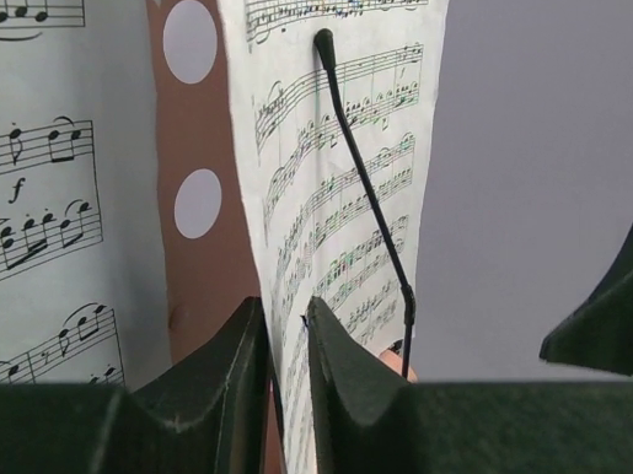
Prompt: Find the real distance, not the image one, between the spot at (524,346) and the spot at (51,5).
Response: 803 millimetres

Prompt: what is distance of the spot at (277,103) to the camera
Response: 163 millimetres

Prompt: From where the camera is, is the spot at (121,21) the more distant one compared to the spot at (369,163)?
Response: no

